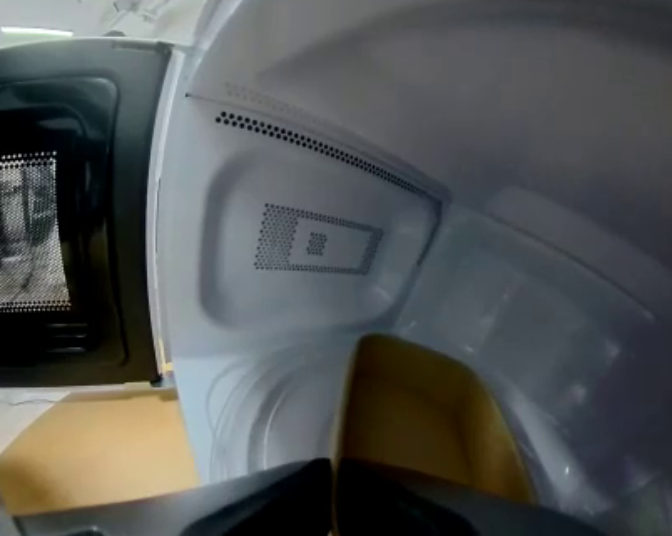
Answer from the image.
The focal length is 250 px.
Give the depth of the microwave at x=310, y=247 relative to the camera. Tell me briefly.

The microwave at x=310, y=247 appears at a camera distance of 23.5 cm.

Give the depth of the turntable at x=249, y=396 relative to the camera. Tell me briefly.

The turntable at x=249, y=396 appears at a camera distance of 15.5 cm.

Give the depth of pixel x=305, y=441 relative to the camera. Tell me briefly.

Pixel x=305, y=441 appears at a camera distance of 13.1 cm.

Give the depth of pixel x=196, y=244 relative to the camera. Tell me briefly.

Pixel x=196, y=244 appears at a camera distance of 14.9 cm.

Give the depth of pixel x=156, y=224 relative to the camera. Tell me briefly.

Pixel x=156, y=224 appears at a camera distance of 13.5 cm.

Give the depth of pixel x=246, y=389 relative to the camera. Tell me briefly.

Pixel x=246, y=389 appears at a camera distance of 16.0 cm.

